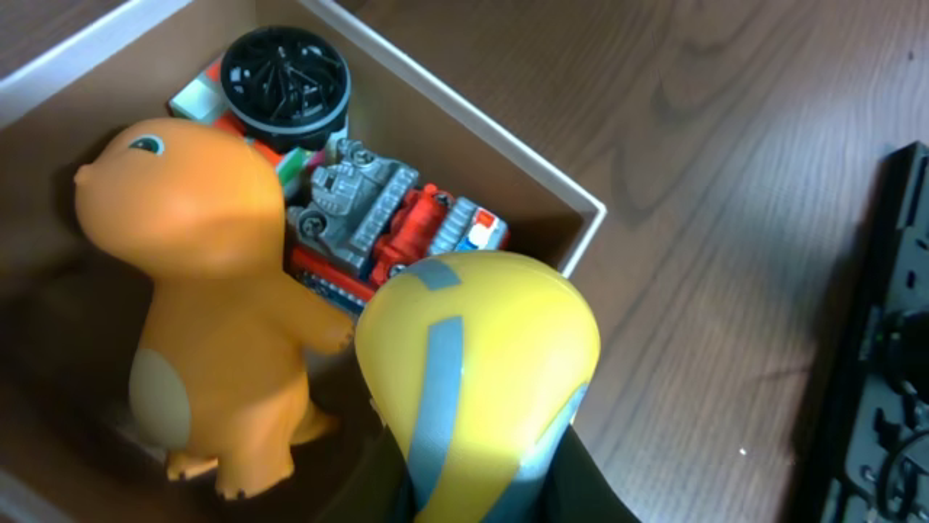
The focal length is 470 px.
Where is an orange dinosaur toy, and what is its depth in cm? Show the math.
Location: (179, 188)
Edges: (122, 133), (292, 465)
Size in the image = √((292 − 122)² + (465 − 133)²) = 373 px
Real size ≈ 13.3 cm
Depth = focal length × real size / size in the image = 470 × 13.3 / 373 = 16.8 cm
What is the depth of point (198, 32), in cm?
20.1
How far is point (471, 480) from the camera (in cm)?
6.9
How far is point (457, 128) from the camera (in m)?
0.201
